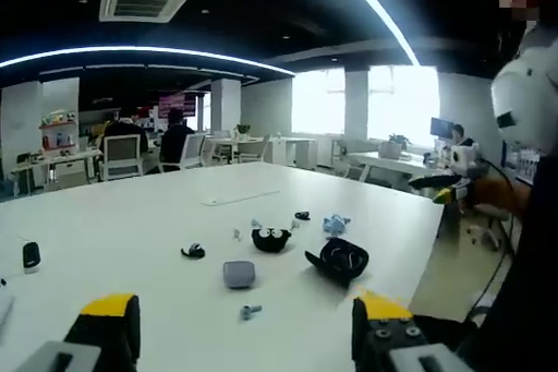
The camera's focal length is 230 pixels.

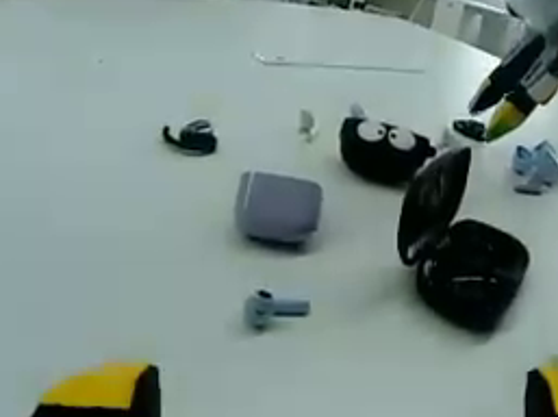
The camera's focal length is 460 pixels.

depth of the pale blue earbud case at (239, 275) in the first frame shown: 0.323 m
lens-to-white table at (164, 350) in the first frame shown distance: 0.203 m
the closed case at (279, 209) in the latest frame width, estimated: 0.048 m
